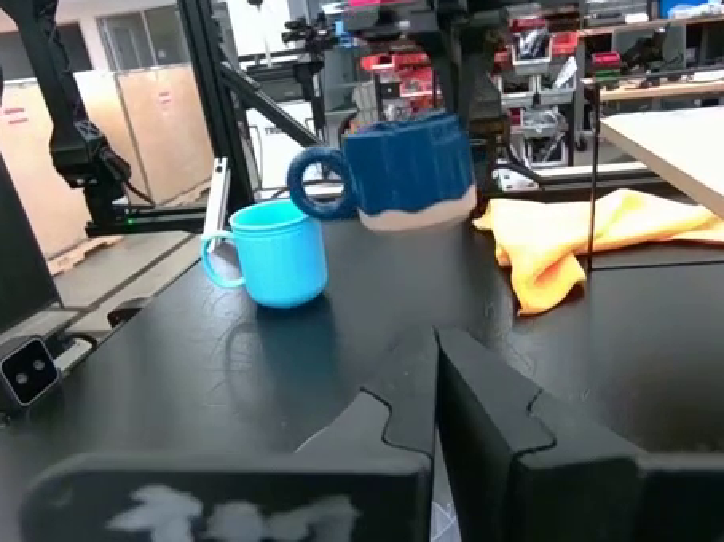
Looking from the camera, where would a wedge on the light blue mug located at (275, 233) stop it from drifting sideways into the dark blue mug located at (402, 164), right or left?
right
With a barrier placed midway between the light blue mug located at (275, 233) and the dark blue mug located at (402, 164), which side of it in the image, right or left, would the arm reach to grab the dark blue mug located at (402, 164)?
right
